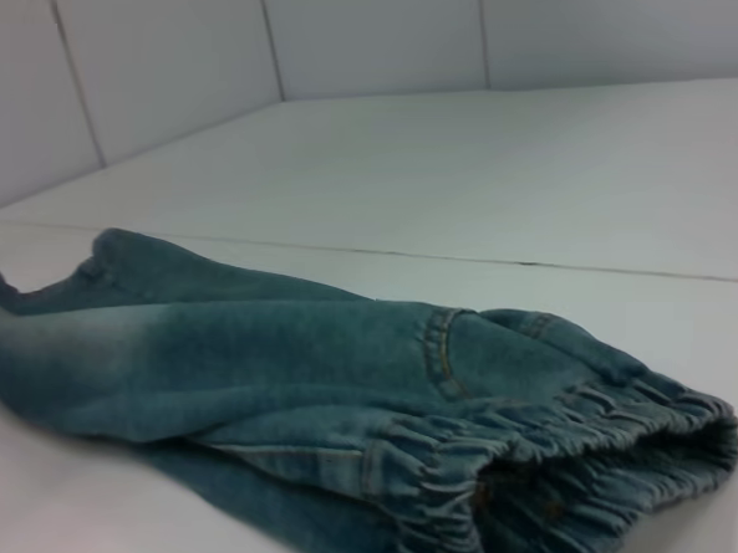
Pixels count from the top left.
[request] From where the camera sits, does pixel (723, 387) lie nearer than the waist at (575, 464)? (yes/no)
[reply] no
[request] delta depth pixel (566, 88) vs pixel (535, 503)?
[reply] 76.7 centimeters
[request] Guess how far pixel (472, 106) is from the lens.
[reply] 102.3 centimeters
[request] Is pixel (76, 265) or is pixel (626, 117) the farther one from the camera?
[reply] pixel (626, 117)
